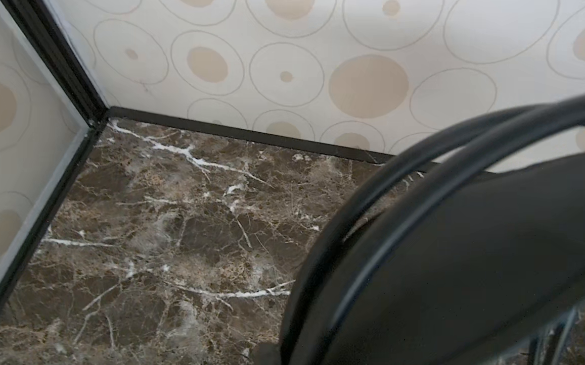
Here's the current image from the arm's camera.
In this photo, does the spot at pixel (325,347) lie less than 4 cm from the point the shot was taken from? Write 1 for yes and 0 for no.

0

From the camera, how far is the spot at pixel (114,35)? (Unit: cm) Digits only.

44.9

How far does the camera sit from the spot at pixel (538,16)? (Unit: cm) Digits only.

34.1

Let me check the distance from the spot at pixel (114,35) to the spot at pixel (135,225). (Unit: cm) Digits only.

24.3

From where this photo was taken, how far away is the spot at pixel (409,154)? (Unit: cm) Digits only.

9.1

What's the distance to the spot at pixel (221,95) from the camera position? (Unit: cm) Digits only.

50.8

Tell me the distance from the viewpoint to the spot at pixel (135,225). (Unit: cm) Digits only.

45.3

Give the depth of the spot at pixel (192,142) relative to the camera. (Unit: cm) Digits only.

51.8

